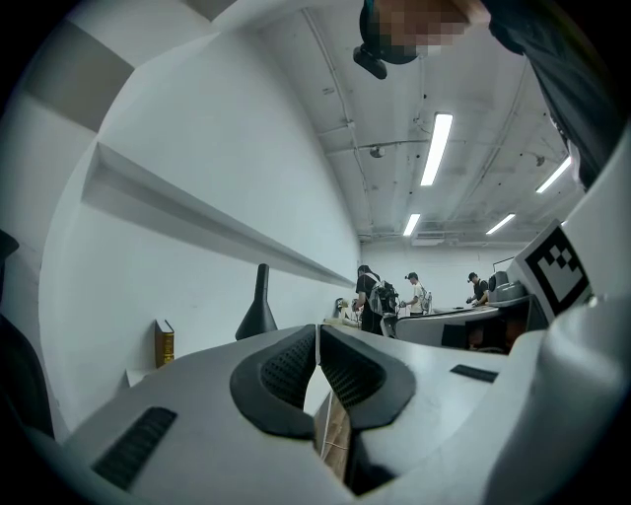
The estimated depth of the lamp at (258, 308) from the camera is 1.4 ft.
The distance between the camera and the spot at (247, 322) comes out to 1.3 ft.
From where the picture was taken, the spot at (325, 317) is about 7.2 ft away.
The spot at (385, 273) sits 15.1 ft from the camera.
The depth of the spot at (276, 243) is 3.1 ft.
